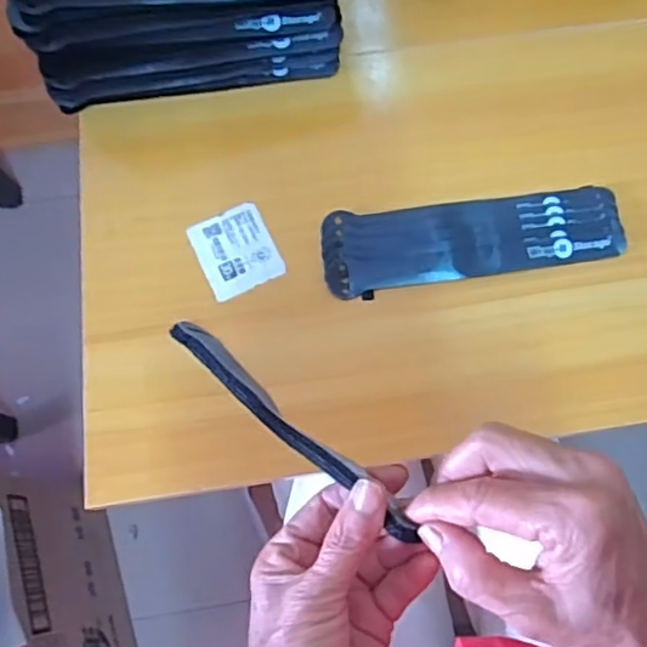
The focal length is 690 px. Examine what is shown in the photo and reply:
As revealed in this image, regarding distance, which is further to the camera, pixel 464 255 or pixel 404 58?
pixel 404 58

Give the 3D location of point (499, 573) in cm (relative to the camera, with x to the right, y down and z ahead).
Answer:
(6.6, 9.3, 25.2)

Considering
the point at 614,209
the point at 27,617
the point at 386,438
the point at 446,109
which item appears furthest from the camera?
the point at 27,617

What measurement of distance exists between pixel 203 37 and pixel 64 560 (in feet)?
1.900

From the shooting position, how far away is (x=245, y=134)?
519 millimetres

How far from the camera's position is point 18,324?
1.094 meters

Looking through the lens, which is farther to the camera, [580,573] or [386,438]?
[386,438]

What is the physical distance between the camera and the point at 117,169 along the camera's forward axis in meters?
0.505

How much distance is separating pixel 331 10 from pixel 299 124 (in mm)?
82

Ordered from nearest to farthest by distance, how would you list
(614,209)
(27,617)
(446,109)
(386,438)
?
(386,438) → (614,209) → (446,109) → (27,617)

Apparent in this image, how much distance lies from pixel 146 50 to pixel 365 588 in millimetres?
373

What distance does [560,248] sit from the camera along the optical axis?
1.468 ft

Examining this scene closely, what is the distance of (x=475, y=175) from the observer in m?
0.483

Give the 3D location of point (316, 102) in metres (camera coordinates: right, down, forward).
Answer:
(-0.003, -0.165, 0.519)

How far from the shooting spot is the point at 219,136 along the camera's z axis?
52.0cm

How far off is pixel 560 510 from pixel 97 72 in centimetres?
41.5

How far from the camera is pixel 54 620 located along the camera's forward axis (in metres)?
0.720

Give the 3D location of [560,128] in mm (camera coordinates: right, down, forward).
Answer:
(170, -140, 477)

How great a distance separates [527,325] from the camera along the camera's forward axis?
438 mm

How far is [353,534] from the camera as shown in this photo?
0.915 feet

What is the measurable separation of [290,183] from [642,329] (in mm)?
262

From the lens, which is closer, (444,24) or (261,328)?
(261,328)

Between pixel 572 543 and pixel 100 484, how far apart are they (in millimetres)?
303
